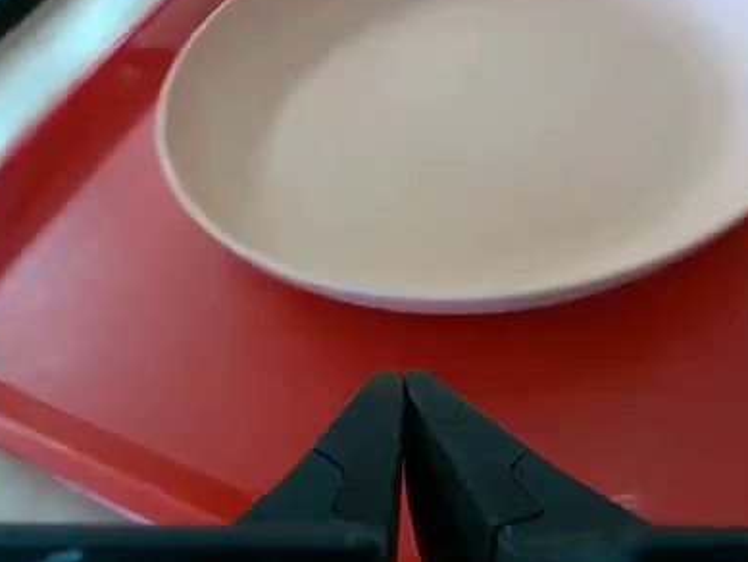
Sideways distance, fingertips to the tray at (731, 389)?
3.8 in right

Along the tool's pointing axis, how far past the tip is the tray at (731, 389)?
Approximately 2.3 in

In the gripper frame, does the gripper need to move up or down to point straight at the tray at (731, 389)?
Down

